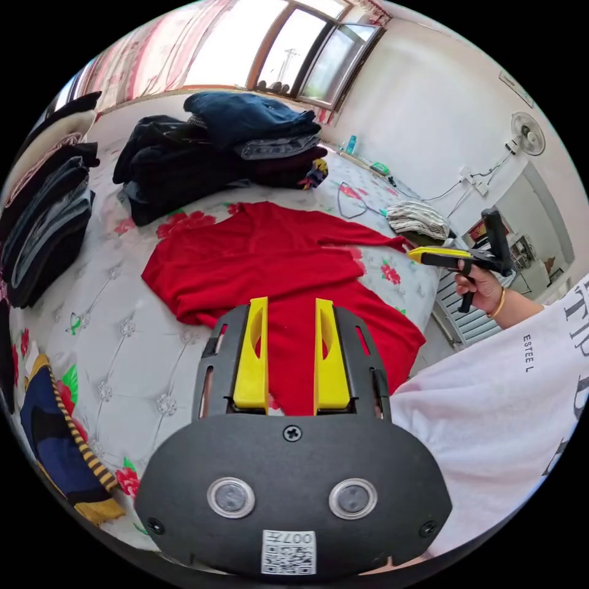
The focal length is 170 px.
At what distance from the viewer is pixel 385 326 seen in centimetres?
38.5

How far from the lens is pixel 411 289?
1.712 ft

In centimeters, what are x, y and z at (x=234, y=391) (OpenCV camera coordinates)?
(-2.6, 3.9, 6.4)

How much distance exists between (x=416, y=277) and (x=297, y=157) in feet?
2.093

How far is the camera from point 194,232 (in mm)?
363

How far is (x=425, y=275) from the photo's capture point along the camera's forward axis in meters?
0.619

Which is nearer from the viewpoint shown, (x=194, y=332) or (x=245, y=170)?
(x=194, y=332)

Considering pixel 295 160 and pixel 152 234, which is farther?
pixel 295 160

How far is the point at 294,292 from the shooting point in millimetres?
360

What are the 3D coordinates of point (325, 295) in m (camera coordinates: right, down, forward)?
(0.066, -0.008, 0.381)

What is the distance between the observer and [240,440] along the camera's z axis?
43 millimetres

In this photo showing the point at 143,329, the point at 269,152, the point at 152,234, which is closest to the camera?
the point at 143,329

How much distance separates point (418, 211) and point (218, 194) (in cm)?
83.8

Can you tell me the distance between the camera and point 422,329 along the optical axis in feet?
1.488

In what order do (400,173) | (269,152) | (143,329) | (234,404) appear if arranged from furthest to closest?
(400,173) → (269,152) → (143,329) → (234,404)

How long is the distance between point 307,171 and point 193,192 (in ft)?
1.425

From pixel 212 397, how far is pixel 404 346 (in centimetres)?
45.3

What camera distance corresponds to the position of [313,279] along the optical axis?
38.7cm

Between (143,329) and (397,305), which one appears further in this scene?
(397,305)

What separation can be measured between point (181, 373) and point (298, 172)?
2.337 feet

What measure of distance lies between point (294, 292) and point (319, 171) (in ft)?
1.882

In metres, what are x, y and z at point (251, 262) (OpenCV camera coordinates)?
(-0.095, -0.078, 0.362)

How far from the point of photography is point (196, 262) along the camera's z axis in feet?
1.032
